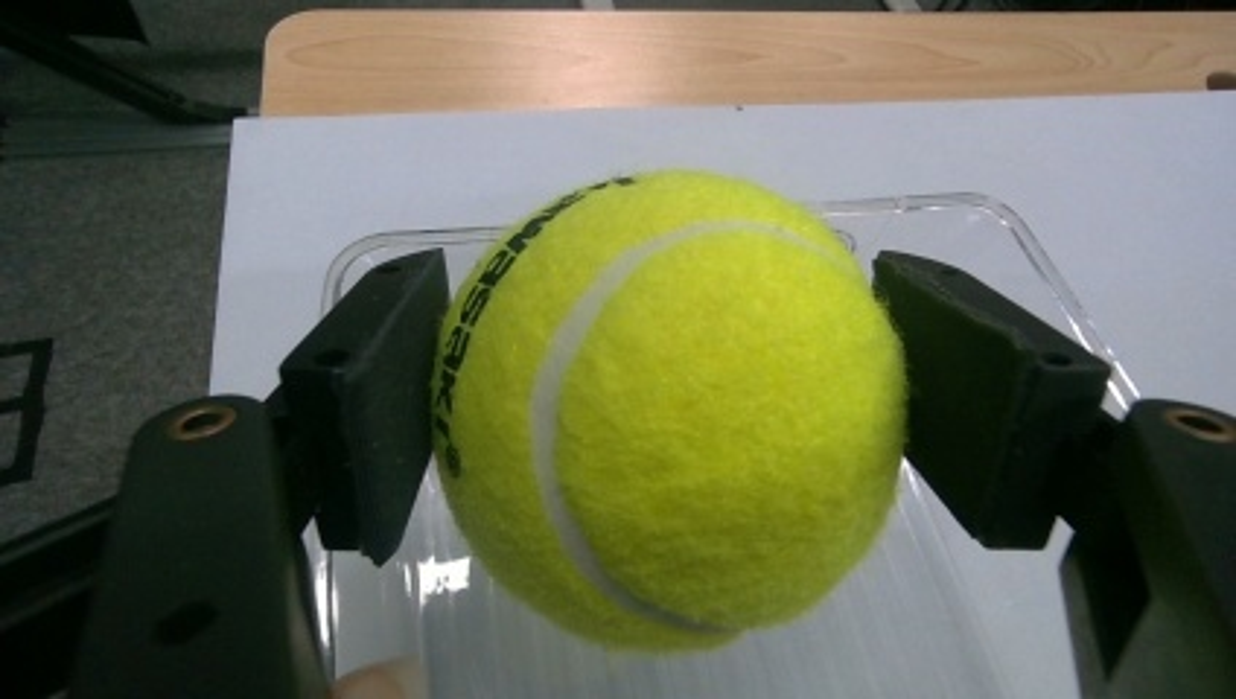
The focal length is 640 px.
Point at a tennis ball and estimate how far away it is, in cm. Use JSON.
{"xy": [671, 374], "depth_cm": 5.9}
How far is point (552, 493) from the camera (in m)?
0.06
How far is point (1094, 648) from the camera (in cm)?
6.7
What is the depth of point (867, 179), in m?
0.27
